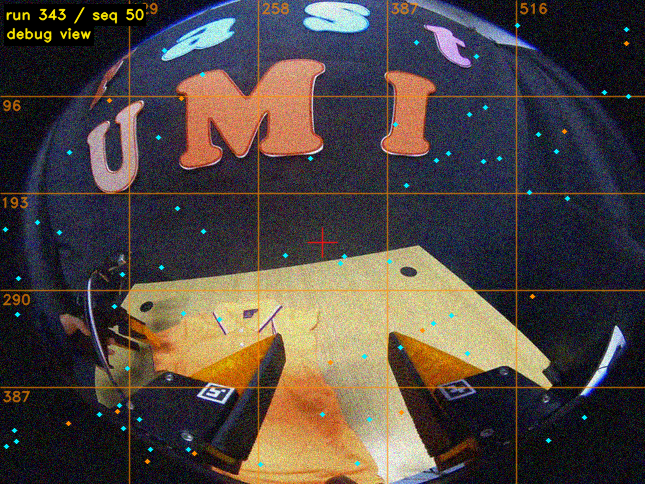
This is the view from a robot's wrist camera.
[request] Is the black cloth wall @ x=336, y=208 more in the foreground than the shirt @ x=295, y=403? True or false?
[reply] false
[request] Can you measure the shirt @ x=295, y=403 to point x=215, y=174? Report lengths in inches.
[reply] 22.4
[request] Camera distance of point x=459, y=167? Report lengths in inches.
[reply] 21.4
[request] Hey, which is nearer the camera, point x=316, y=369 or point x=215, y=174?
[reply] point x=316, y=369
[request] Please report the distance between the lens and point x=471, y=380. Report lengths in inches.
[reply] 2.3
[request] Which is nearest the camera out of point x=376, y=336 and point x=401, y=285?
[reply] point x=376, y=336
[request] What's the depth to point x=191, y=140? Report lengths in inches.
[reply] 15.2
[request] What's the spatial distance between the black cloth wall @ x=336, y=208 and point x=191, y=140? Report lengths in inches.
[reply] 17.1
